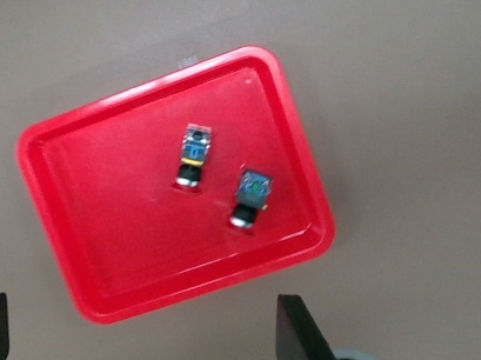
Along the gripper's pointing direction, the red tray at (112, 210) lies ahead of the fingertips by 0.407 m.
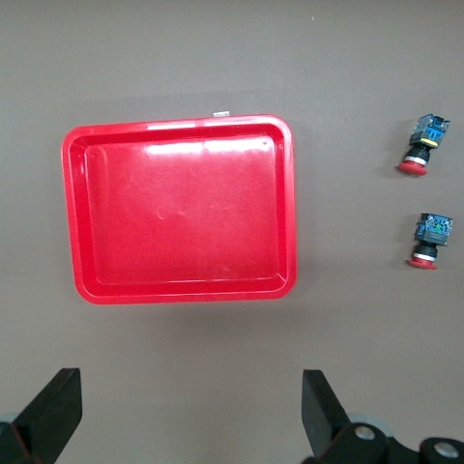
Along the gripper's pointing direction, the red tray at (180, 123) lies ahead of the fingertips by 0.380 m.
